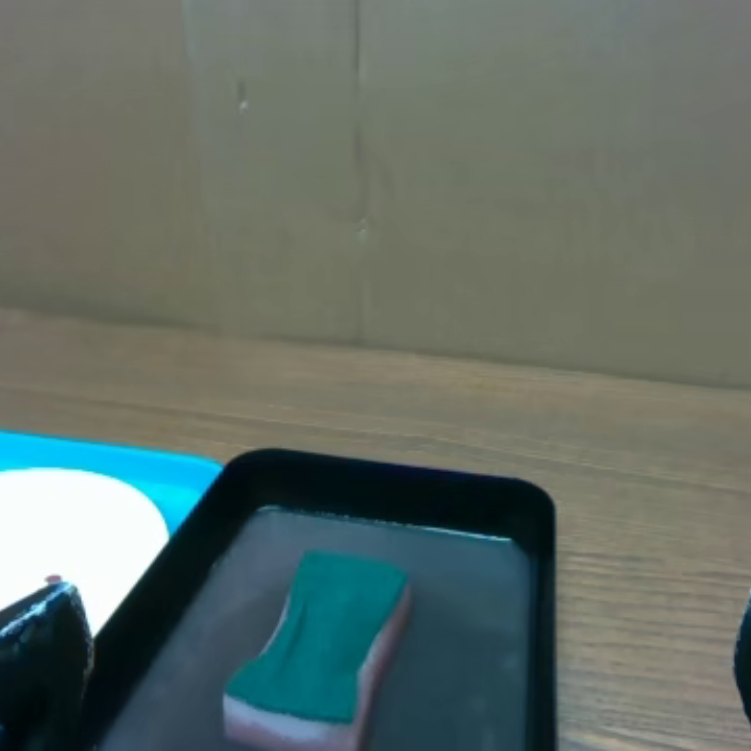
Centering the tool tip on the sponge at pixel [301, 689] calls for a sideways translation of 4 cm to the left.
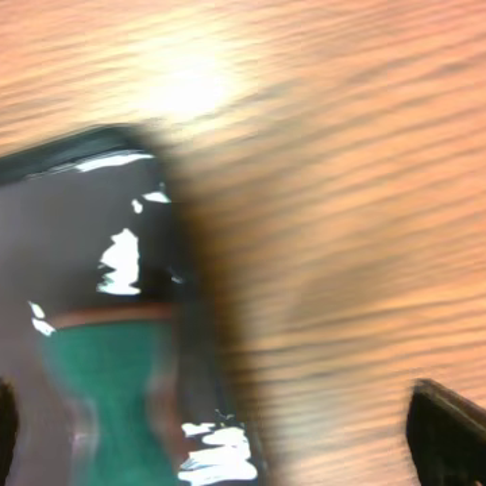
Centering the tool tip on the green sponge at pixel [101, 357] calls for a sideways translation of 6 cm to the left.
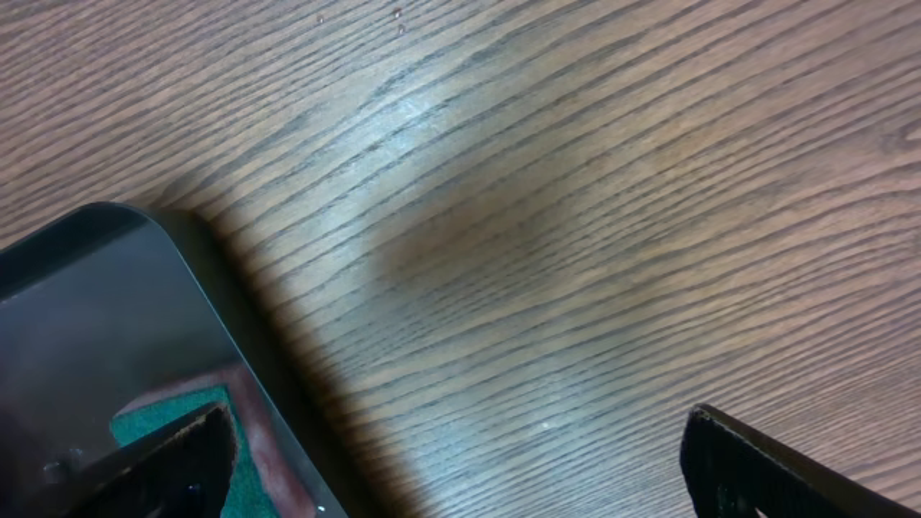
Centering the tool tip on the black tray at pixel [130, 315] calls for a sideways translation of 15 cm to the left.
